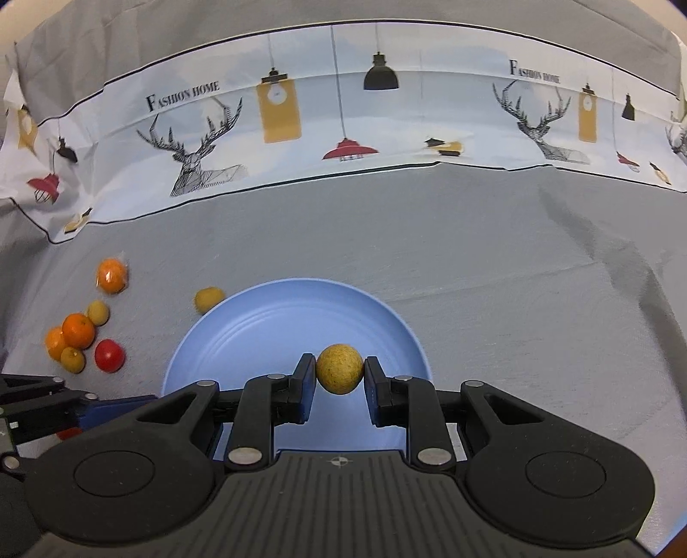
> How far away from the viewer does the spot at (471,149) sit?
424mm
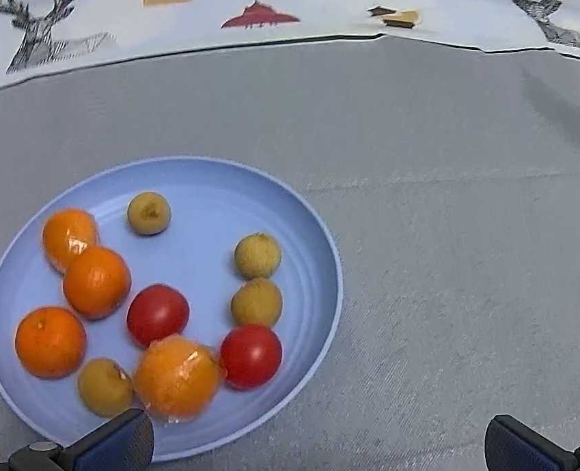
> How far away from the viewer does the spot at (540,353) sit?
256mm
